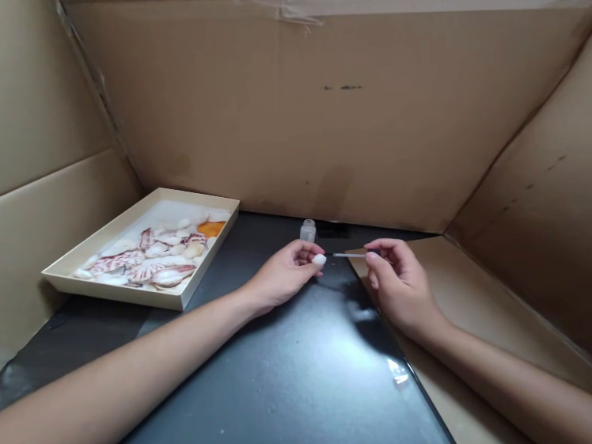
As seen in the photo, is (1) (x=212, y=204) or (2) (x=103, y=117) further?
(1) (x=212, y=204)

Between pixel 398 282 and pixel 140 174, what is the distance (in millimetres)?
472

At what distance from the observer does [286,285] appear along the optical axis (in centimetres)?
28.9

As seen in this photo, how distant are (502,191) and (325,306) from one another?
30.6 cm

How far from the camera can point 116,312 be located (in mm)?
317

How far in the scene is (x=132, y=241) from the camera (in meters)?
0.39

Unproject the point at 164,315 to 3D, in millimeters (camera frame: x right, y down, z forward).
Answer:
(-158, 145, 314)

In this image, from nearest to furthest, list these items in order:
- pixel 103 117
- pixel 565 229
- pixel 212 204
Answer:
pixel 565 229
pixel 103 117
pixel 212 204

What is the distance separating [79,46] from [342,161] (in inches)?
15.86

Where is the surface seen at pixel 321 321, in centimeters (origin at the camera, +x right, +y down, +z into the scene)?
(2.9, 15.3, 32.2)

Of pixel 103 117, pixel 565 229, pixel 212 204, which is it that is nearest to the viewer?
pixel 565 229

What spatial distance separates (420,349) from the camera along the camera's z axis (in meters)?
0.28

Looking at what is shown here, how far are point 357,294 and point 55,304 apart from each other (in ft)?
1.25

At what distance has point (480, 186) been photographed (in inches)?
14.33

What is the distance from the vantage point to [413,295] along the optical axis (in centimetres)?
26.7

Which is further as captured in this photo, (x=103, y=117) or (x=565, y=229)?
(x=103, y=117)

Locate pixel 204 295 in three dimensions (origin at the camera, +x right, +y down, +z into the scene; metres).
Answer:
(-0.129, 0.136, 0.368)

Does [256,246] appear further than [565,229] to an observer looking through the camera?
Yes

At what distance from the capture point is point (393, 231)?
0.50 m

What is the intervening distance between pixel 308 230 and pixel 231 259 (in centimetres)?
14.4

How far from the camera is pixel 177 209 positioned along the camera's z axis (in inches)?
18.35

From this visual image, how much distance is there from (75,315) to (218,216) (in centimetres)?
25.7

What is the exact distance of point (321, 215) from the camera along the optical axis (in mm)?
454
